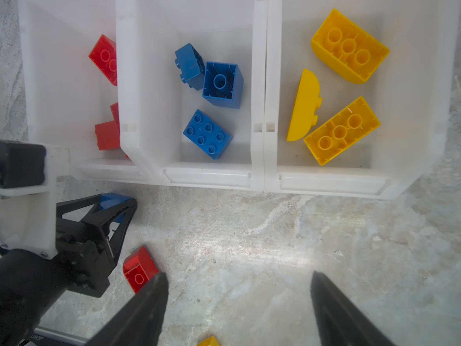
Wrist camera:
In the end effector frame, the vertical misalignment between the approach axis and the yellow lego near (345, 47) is 10.6 cm up.
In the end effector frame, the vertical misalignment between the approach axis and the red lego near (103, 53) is 10.4 cm up.
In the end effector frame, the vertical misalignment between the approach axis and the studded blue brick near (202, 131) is 2.8 cm up.
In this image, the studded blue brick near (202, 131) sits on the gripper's left.
